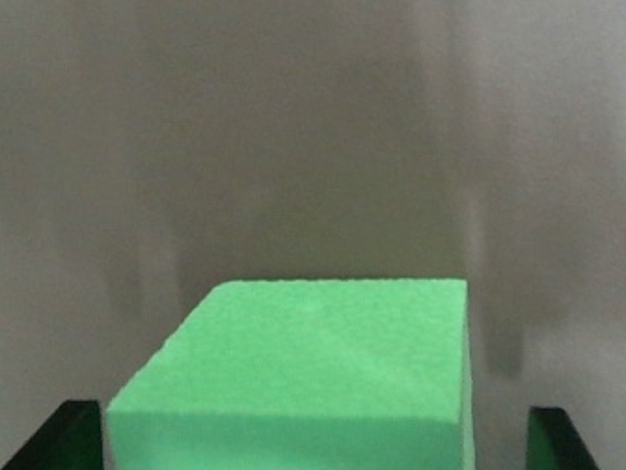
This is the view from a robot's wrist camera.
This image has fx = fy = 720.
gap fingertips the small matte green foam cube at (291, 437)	5.4 cm
